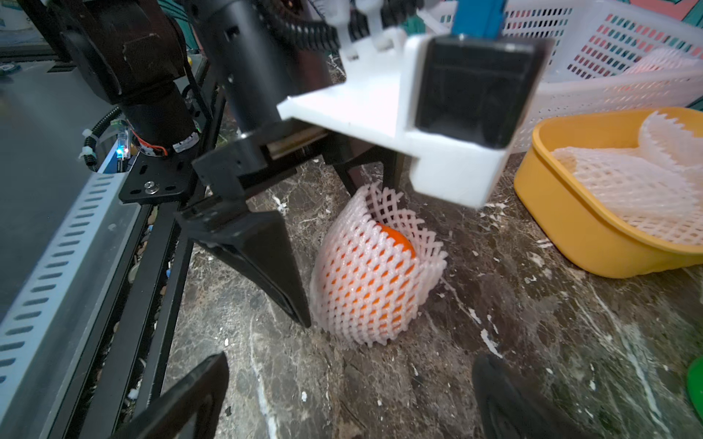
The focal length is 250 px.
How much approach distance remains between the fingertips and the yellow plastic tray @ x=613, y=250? around 10.9 cm
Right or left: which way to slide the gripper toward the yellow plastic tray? right
